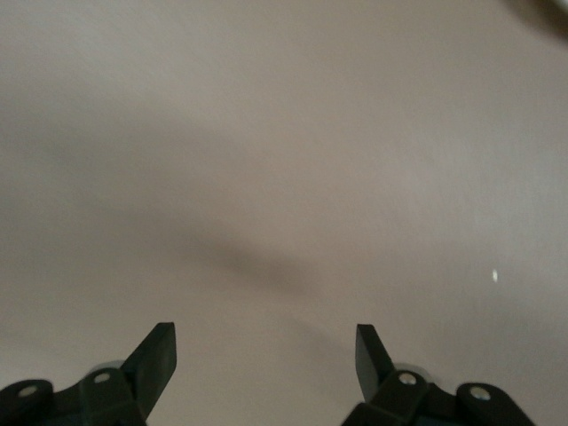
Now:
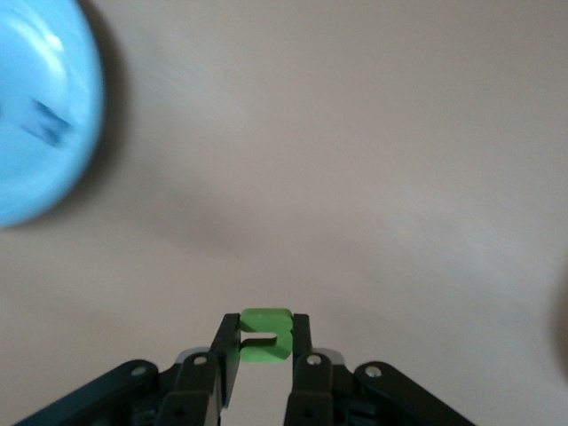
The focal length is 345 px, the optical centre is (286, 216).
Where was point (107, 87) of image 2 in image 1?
out of view
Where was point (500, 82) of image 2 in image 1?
out of view
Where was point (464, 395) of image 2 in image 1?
[364, 36]
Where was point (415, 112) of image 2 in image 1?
out of view
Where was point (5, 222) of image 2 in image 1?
out of view
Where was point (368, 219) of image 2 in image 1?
out of view
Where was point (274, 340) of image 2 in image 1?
moved
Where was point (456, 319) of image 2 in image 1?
out of view
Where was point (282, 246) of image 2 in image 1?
out of view
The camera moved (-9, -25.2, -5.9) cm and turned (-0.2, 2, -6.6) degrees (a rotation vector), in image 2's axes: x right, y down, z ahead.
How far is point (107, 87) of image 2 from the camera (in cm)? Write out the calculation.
Match in image 1: out of view, so can't triangulate
Depth ≈ 24.7 cm
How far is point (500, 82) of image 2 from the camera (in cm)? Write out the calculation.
Match in image 1: out of view, so can't triangulate
Depth ≈ 23.9 cm
